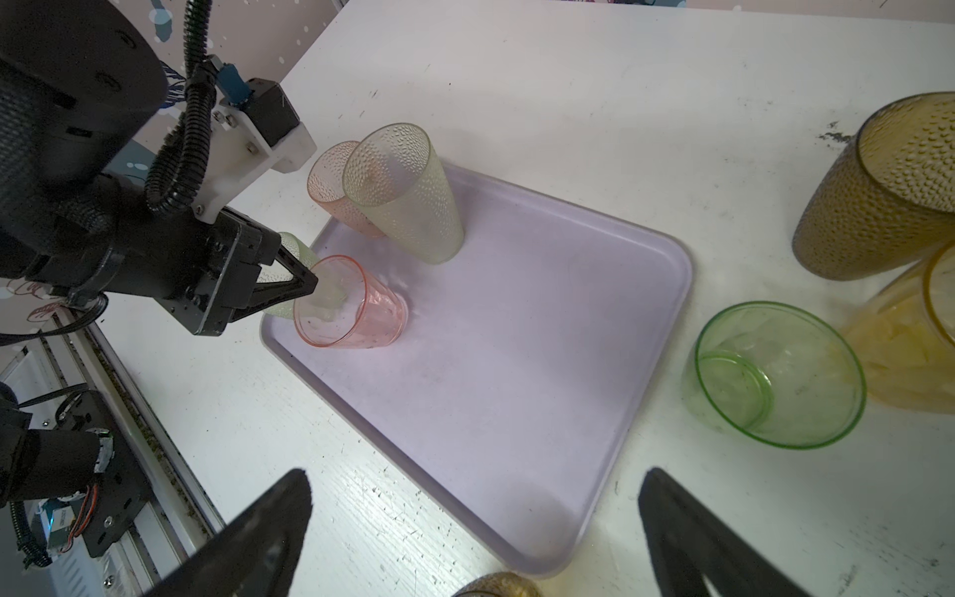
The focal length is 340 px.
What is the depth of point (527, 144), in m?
0.385
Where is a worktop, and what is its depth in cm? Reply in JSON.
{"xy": [568, 103], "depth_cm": 39.0}
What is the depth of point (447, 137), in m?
0.427
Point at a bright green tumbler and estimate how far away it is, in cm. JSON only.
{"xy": [775, 377], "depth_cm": 23.2}
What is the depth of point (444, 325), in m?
0.327
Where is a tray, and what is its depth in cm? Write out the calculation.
Location: (516, 336)
Endpoints: (404, 472), (525, 189)
Size in pixels = sqrt((525 - 404)^2 + (472 - 189)^2) = 308 px
Physical size: about 27.6 cm
Distance = focal length * physical size / size in pixels = 340 * 27.6 / 308 = 30.5 cm
